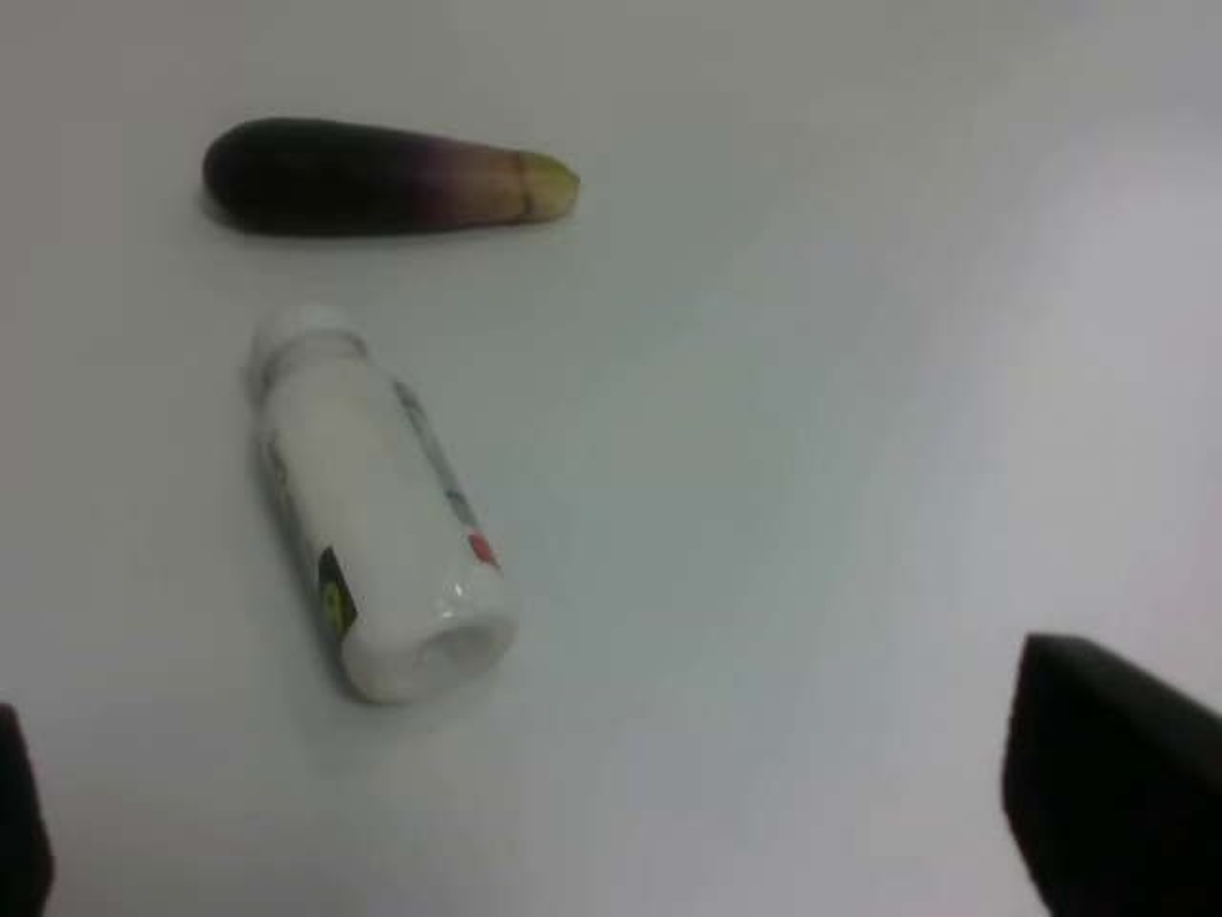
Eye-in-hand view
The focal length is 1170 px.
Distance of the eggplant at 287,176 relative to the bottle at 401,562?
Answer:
0.195m
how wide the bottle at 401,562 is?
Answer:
0.057m
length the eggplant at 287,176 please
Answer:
0.155m
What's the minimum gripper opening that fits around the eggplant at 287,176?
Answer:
0.042m
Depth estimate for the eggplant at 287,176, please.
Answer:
0.478m
